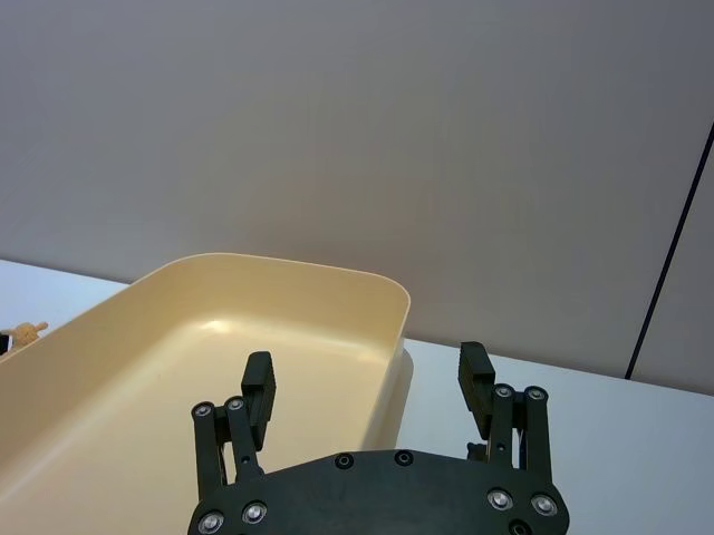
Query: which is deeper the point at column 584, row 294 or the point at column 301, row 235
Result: The point at column 301, row 235.
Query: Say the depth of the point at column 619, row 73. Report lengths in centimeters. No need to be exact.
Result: About 32 centimeters.
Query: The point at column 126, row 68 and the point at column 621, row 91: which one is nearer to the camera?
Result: The point at column 621, row 91.
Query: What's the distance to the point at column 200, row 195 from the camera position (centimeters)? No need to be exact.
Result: About 48 centimeters.
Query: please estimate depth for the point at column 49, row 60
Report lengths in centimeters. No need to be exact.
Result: About 46 centimeters.
